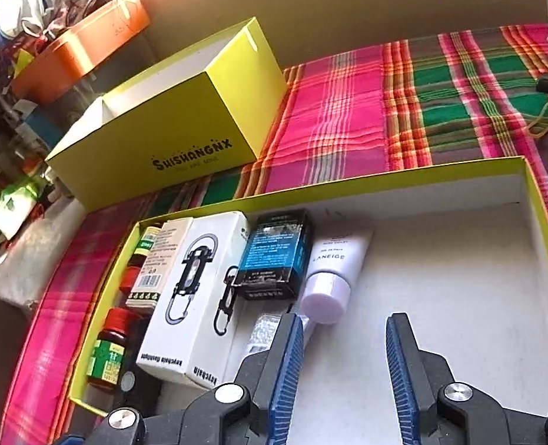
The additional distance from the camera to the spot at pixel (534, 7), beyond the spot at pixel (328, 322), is 163 millimetres.
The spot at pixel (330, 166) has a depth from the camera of 272 millimetres.
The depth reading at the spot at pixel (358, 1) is 448 millimetres.
